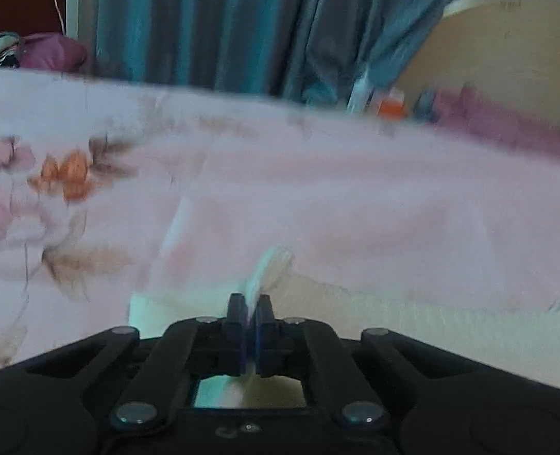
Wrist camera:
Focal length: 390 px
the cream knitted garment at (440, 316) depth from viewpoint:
210 mm
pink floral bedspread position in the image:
(311, 191)
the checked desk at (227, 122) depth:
checked desk not found
